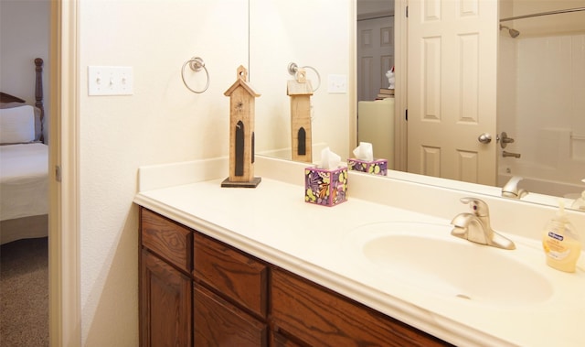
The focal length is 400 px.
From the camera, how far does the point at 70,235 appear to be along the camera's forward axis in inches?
53.6

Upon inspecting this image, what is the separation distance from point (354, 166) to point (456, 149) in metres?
0.36

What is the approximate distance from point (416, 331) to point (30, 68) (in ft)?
16.6

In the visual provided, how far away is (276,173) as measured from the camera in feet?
5.53

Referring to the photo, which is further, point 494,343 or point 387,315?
point 387,315

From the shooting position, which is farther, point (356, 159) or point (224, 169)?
point (224, 169)

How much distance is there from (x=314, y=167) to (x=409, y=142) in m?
0.35

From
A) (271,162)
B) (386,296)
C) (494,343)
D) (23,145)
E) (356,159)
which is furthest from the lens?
(23,145)

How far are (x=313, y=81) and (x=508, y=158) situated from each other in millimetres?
843

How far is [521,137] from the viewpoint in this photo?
1029 millimetres

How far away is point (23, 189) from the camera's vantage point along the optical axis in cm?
271

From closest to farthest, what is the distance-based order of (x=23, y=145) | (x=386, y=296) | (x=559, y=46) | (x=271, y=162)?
(x=386, y=296), (x=559, y=46), (x=271, y=162), (x=23, y=145)

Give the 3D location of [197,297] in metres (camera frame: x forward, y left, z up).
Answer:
(1.16, 0.28, -0.36)

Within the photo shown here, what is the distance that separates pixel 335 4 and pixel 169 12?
64 centimetres

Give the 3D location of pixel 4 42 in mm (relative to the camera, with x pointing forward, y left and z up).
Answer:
(4199, 3057, 1385)

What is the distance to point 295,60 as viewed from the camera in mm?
1729

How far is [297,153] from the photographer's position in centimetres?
165

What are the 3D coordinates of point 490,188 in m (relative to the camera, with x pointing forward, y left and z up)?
(1.09, -0.55, -0.04)

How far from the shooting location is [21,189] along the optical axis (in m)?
2.71

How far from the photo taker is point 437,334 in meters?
0.61

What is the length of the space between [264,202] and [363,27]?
69 centimetres

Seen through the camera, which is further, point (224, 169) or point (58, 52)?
point (224, 169)

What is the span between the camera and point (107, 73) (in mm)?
1368
